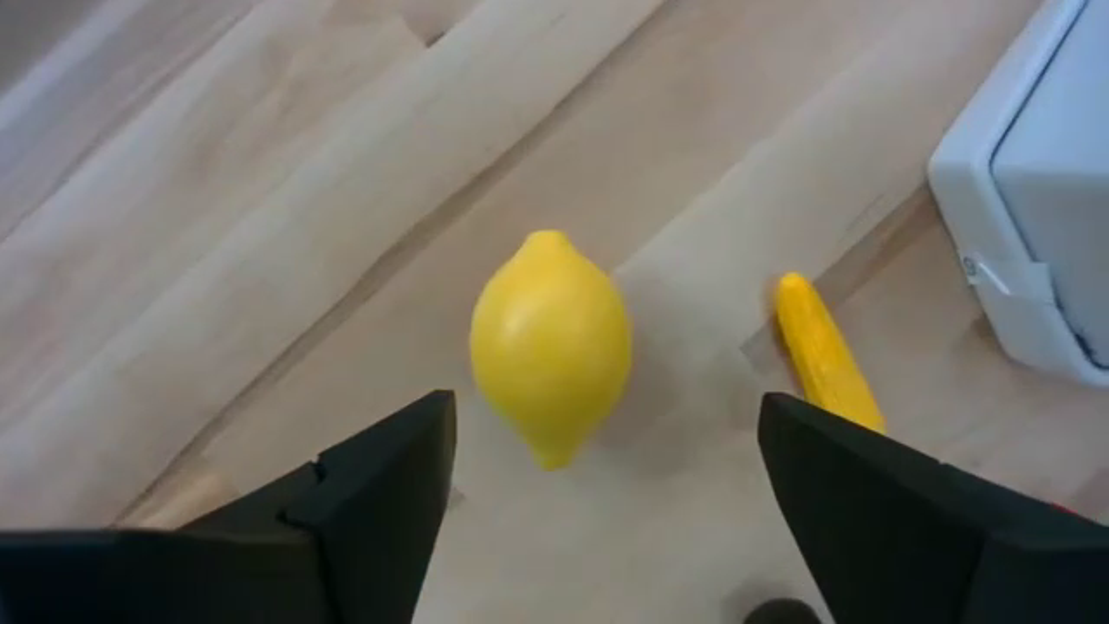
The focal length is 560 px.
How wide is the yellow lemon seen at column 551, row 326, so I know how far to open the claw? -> about 4.6 centimeters
